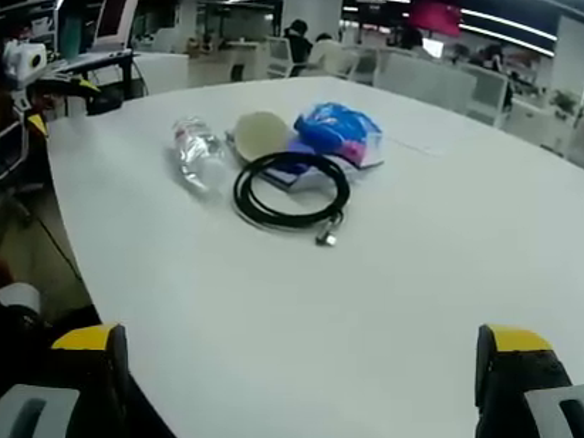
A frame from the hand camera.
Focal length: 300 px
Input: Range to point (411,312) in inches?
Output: 8.9 in
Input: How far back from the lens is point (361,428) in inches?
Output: 5.8 in
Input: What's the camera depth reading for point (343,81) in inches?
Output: 45.1 in
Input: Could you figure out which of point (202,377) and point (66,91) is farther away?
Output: Point (66,91)
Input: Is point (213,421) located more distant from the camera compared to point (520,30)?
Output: No
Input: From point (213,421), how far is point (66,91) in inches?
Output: 21.6 in
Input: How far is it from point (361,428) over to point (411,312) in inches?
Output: 4.3 in
